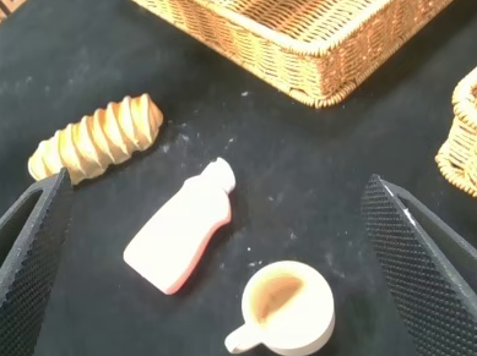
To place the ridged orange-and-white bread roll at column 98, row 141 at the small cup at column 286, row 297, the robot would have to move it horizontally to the right in the image.
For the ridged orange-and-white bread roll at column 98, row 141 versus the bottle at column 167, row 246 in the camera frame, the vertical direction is up.
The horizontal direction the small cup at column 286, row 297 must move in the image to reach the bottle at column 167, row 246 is left.
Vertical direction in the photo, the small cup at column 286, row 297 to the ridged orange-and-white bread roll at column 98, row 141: up.
